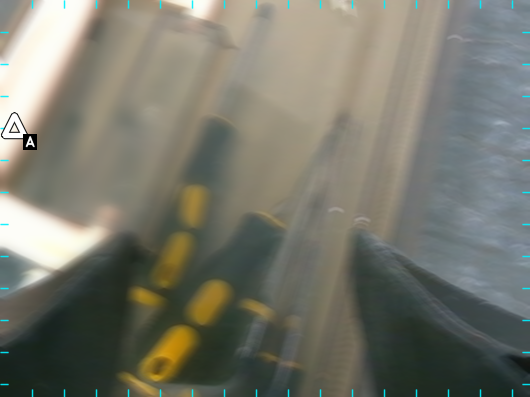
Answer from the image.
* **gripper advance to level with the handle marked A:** 4 cm
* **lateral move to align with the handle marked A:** left 7 cm
